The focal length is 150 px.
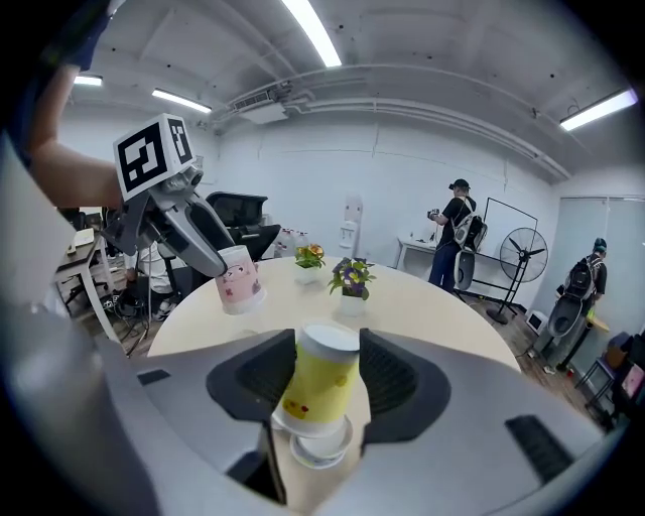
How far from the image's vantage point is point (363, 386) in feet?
0.69

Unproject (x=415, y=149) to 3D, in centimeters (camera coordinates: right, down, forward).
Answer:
(148.0, -177.6, 202.7)

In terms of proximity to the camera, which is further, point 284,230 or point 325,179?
point 284,230

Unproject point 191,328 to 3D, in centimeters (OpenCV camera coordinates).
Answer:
(-30.3, 16.2, 25.8)

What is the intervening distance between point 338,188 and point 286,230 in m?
1.26

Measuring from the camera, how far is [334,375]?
10.3 centimetres

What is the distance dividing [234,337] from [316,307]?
22.3cm

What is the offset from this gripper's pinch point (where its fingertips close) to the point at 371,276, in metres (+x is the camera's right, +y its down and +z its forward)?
(0.117, -0.002, 0.261)

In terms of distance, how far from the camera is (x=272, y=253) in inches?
111.04

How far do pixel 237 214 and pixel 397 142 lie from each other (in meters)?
2.77

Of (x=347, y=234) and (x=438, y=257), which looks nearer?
(x=438, y=257)

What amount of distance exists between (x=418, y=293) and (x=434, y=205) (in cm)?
232.5

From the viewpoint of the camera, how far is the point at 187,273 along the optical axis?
701mm

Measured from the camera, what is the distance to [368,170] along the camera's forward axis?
7.756 feet

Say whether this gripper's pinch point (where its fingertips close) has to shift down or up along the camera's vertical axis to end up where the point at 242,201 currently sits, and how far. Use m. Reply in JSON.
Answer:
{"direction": "up", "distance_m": 0.302}

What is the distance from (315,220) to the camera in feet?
9.33

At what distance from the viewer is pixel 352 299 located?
0.37m

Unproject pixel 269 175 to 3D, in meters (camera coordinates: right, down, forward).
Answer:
(-1.247, -1.750, 2.990)

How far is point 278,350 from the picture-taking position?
0.09m

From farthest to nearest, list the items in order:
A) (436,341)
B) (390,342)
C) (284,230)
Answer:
(284,230)
(436,341)
(390,342)

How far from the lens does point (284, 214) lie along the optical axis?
3.03m

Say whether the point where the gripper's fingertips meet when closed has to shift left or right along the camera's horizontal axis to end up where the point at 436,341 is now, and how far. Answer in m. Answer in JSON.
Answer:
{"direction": "right", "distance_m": 0.290}

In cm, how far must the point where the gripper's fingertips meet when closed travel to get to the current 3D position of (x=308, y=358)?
2.7

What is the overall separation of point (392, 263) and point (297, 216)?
2.00 metres

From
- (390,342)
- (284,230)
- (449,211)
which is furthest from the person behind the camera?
(284,230)

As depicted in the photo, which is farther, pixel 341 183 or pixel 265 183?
pixel 265 183

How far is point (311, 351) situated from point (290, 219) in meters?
3.11
